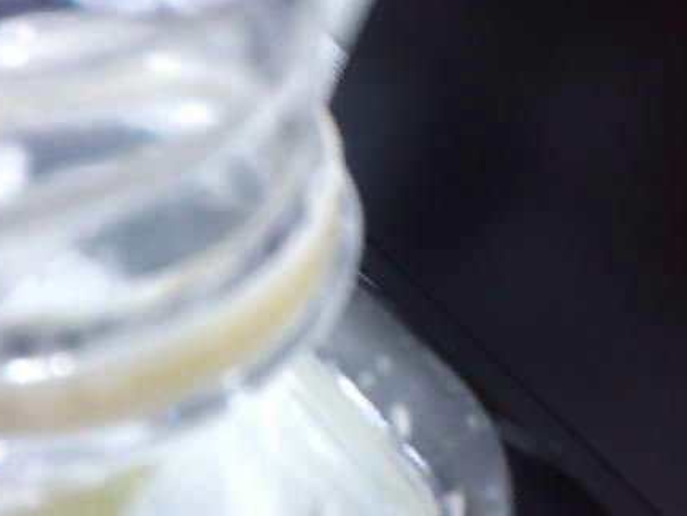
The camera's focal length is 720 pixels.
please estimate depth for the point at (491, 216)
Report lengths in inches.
The depth is 10.7in.

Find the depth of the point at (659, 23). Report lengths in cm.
Approximately 21.2cm.

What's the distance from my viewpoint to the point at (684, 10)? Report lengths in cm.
The camera is 20.7cm from the point at (684, 10).

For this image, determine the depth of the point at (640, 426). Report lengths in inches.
Around 10.0in.

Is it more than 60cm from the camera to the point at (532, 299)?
no

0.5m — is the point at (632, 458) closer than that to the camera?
yes

